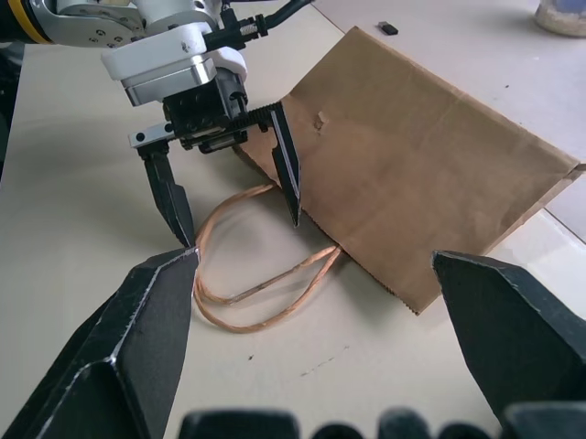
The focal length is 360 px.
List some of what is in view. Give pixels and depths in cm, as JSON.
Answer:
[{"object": "bag", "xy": [430, 175], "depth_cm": 24.0}]

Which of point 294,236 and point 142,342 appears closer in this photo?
point 142,342

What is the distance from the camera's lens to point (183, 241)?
23.2 centimetres

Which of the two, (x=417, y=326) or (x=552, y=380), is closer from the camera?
(x=552, y=380)

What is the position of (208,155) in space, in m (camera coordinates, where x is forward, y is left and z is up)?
(0.303, 0.068, 0.054)

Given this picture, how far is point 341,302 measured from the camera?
0.721 feet

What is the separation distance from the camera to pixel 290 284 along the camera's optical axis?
228mm

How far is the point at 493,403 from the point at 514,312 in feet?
0.073

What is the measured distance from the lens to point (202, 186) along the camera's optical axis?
281 mm

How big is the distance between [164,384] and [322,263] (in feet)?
0.562

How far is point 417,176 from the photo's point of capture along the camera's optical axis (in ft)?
0.796

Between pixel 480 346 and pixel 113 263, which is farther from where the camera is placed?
pixel 113 263

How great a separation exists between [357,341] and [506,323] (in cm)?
14.1

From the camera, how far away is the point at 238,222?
0.851 ft

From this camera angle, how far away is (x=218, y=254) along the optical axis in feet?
0.796

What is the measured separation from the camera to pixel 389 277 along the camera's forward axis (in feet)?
0.723

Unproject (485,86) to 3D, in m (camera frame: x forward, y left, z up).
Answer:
(0.370, -0.203, 0.139)

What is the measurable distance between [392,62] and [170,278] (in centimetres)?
26.0
